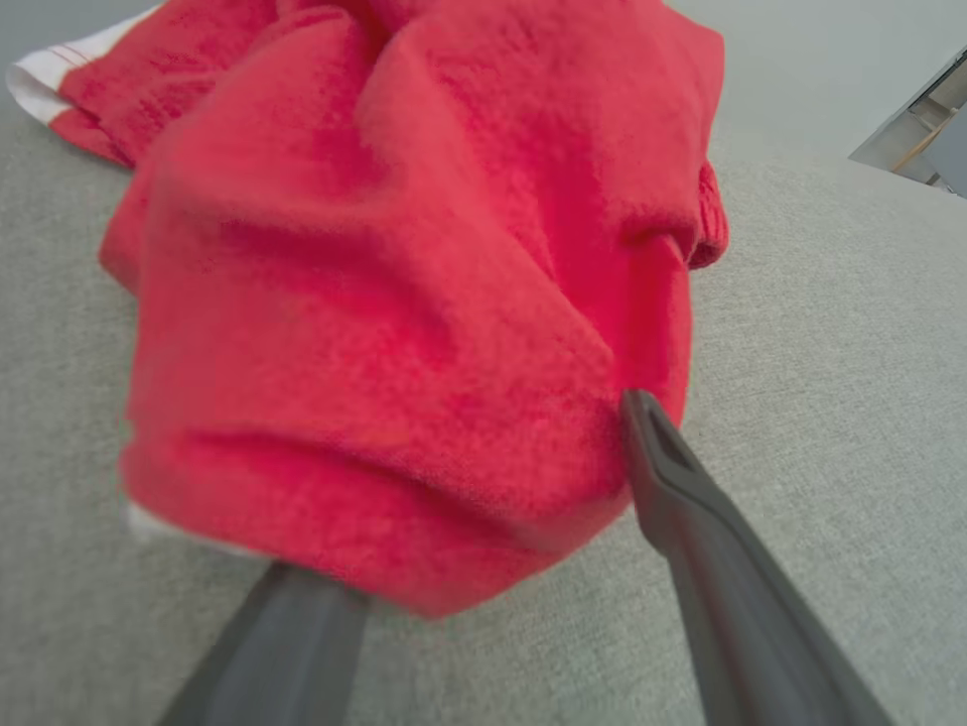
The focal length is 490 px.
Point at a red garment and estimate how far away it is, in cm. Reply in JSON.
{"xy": [418, 223], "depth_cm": 7.9}
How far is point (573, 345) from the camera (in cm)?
9.5
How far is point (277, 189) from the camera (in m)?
0.084
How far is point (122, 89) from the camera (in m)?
0.158
